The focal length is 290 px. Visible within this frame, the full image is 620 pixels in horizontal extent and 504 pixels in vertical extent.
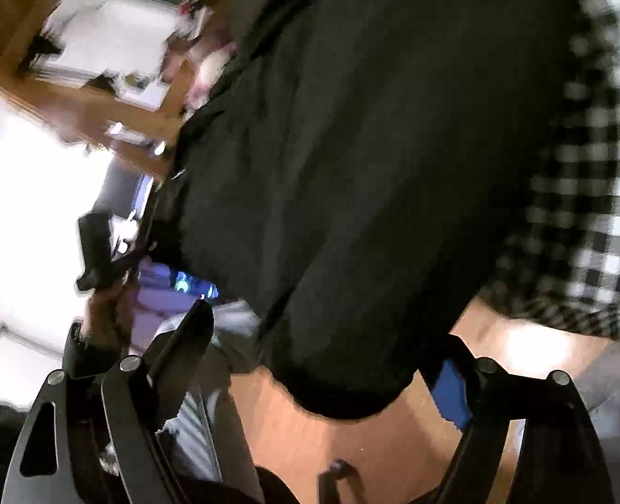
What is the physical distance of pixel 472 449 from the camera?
4.9 cm

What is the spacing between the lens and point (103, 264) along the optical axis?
347 millimetres

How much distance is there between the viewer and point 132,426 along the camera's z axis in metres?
0.053

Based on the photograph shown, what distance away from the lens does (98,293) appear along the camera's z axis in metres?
0.343

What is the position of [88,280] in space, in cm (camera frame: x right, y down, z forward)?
(-33.0, 4.8, 33.4)

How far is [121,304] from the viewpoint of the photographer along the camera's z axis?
0.379 m

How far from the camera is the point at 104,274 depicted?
1.137 ft

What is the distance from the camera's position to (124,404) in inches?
2.31

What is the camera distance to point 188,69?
0.804 metres

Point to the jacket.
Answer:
(379, 142)
